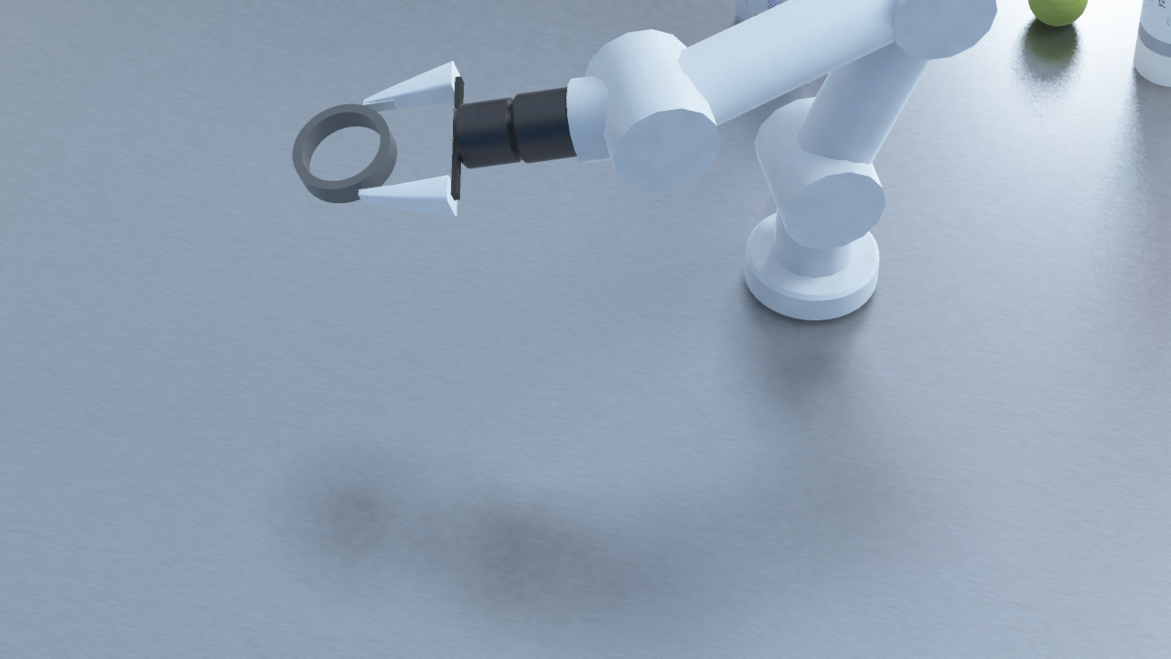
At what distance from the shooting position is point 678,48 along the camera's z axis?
3.640 metres

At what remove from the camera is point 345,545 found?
3701 millimetres

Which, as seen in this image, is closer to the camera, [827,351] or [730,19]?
[827,351]

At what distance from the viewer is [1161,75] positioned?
4162 millimetres

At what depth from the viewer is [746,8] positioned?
4.205 m

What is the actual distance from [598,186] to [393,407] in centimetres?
36.8

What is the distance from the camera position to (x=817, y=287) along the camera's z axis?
12.798ft

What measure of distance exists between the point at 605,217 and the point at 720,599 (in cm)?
51.1

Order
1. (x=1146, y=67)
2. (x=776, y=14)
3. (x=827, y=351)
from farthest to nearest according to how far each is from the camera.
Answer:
(x=1146, y=67) > (x=827, y=351) > (x=776, y=14)

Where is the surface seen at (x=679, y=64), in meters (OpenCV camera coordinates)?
(0.085, -0.239, 3.619)

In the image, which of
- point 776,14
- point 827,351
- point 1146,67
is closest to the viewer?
point 776,14

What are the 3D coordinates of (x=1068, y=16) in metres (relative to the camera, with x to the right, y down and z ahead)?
(0.507, -0.327, 4.202)

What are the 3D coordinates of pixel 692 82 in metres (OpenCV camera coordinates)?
(0.096, -0.222, 3.608)

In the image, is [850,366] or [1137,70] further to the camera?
[1137,70]

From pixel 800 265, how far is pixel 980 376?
0.674 ft

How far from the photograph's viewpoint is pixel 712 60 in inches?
142.49

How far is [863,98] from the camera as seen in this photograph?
12.335ft

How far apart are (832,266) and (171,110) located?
28.16 inches

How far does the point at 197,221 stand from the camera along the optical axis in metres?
3.997

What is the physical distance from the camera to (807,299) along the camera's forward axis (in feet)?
12.776

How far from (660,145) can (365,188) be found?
0.283m

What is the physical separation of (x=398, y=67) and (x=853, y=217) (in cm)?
58.0

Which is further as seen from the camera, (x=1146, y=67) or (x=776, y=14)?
(x=1146, y=67)
